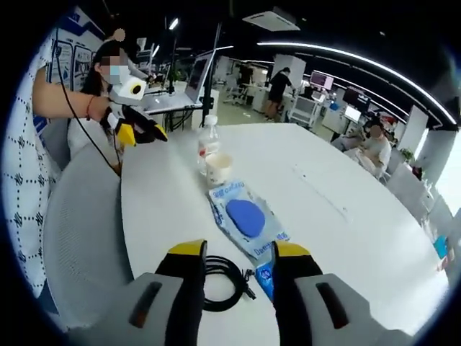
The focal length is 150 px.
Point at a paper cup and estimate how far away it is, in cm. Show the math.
Location: (218, 162)
Edges: (218, 152), (220, 184)
Span in pixels = sqrt((220 - 218)^2 + (184 - 152)^2) = 32 px
Actual span: about 8.8 cm
Depth = focal length * actual span / span in pixels = 150 * 8.8 / 32 = 41.2 cm
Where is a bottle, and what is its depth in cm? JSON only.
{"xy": [209, 138], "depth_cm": 38.3}
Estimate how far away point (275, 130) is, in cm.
89.9
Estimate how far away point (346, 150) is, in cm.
182.8
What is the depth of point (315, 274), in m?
0.060
